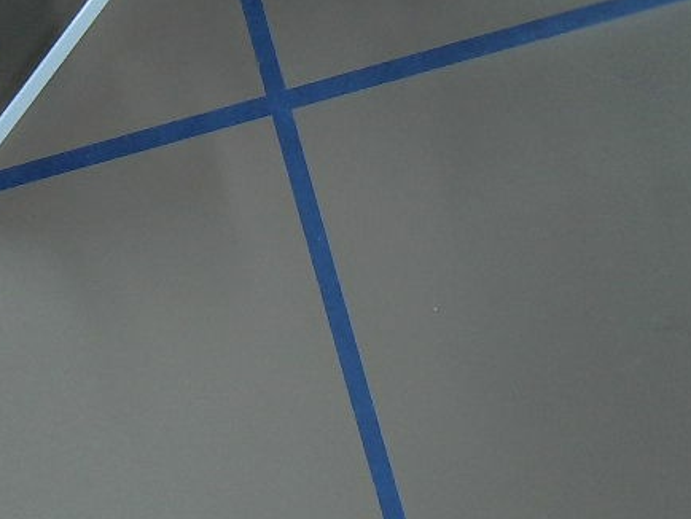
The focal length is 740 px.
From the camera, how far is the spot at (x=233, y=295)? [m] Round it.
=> about 0.35 metres
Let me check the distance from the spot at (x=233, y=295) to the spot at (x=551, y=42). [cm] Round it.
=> about 20 centimetres
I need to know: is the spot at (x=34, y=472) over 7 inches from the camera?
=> yes
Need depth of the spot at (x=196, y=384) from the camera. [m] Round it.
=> about 0.35 metres
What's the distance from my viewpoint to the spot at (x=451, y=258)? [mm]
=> about 359 millimetres
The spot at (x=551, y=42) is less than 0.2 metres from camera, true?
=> no
